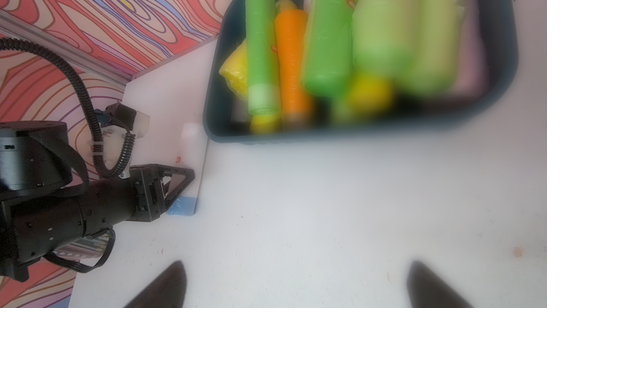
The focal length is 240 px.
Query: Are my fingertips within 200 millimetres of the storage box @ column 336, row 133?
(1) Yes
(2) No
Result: (1)
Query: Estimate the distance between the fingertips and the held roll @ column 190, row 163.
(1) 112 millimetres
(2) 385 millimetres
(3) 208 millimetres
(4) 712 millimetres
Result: (2)
